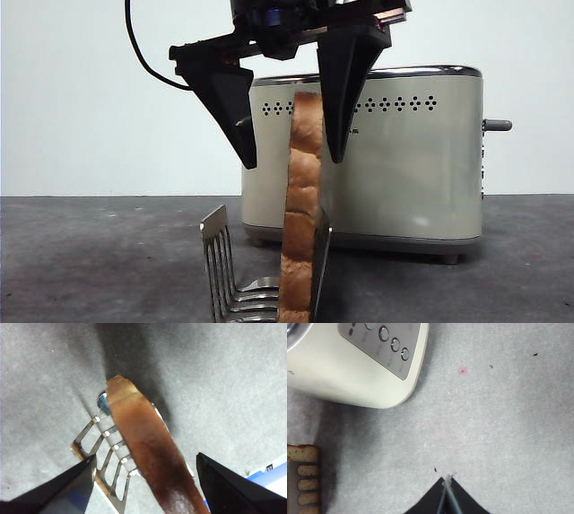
Q: find the forward offset of the toaster seen at 358,371 from the fingertips along the gripper's pointing direction
A: roughly 10.0 centimeters
Q: how much up/down does the arm need to go, in the gripper's frame, to face the toaster seen at 358,371 straight on
A: 5.2 centimeters up
Q: Let me know the depth of the bread seen at 299,453.
A: roughly 30.3 centimeters
Q: Left/right offset of the toaster seen at 358,371 with respect to the end effector?
A: 8.1 centimeters to the left
Q: Would the gripper have to move left or right to meet the bread seen at 299,453?
A: left
